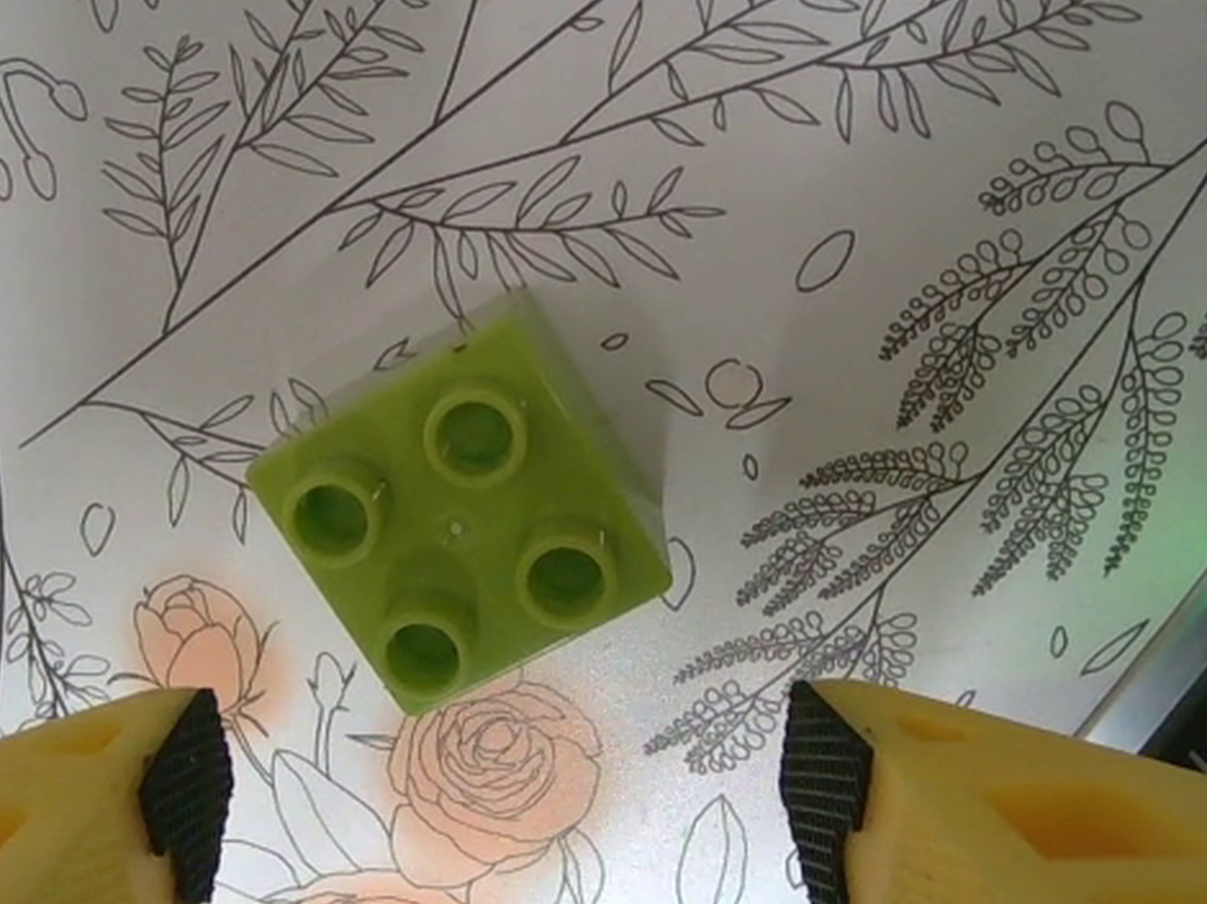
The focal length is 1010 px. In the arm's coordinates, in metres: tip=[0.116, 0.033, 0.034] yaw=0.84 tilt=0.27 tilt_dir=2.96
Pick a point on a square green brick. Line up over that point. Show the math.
Square green brick: pixel (458, 499)
Going straight down, the gripper lands at: (516, 692)
Error right in the image: about -0.005 m
Error up in the image: about 0.019 m
Image right, in the arm's axes = (cos(yaw), sin(yaw)) = (cos(0.84), sin(0.84)) = (0.667, 0.745)
Image up, in the arm's axes = (-sin(yaw), cos(yaw)) = (-0.745, 0.667)
Move = error right * image right + error up * image up = -0.005 * (0.667, 0.745) + 0.019 * (-0.745, 0.667) = (-0.017, 0.009) m
Goal = tip + move = (0.116, 0.033) + (-0.017, 0.009) = (0.099, 0.042) m
Length of the move = sqrt((-0.017)^2 + 0.009^2) = 0.019 m
Lined up to begin with (within 0.02 m)? 0.019 < 0.02, so yes
